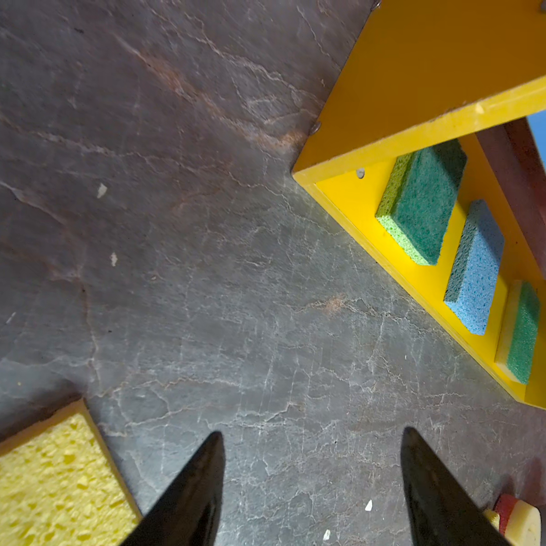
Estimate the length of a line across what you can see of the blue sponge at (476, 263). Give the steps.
Actual size: about 12.4 cm
Edges: (462, 324), (489, 210)
Apparent size = sqrt((489 - 462)^2 + (324 - 210)^2) = 117 px
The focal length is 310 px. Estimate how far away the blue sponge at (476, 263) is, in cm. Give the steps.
Distance = focal length * actual size / apparent size = 310 * 12.4 / 117 = 32.9 cm
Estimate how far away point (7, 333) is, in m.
0.12
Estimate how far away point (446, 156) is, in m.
0.27
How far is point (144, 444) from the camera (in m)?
0.15
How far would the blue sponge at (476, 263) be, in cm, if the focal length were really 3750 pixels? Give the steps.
Distance = focal length * actual size / apparent size = 3750 * 12.4 / 117 = 397.4 cm
